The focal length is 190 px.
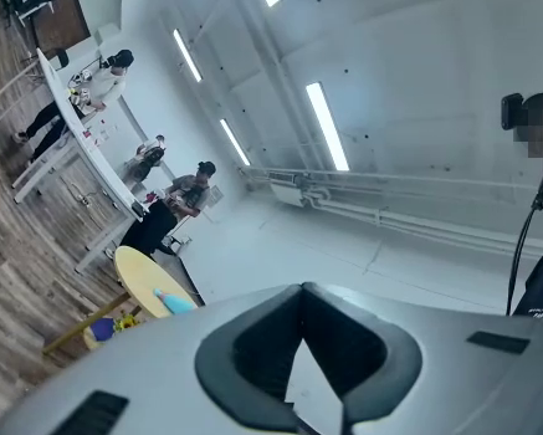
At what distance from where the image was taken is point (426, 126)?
1991 mm

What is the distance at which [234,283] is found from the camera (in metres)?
4.175

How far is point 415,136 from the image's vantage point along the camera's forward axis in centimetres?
222.2

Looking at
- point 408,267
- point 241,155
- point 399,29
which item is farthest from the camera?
point 241,155

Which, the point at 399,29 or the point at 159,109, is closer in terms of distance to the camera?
the point at 399,29

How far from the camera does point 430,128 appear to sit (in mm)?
1972

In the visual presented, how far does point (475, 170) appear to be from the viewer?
72.44 inches

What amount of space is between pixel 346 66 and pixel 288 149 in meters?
2.438

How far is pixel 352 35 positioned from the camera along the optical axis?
5.648ft

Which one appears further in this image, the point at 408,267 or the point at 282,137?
the point at 282,137

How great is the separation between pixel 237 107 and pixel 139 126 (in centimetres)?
279.3

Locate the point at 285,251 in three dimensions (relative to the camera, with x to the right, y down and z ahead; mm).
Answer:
(286, 747, 4105)

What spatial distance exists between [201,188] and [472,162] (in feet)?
13.567

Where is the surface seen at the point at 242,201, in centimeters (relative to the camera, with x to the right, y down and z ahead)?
(-101.4, -53.6, 666.0)

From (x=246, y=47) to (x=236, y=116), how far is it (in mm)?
1824

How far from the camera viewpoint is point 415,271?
2.362 metres

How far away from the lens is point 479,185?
71.96 inches

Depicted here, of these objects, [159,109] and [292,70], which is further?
[159,109]

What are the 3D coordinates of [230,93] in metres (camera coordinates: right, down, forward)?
(-1.170, -3.140, 4.230)

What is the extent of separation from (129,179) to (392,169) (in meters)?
5.801

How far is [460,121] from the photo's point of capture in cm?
157.5

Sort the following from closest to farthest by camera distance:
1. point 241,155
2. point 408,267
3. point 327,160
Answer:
point 408,267, point 327,160, point 241,155

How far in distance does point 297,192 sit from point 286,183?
0.354m
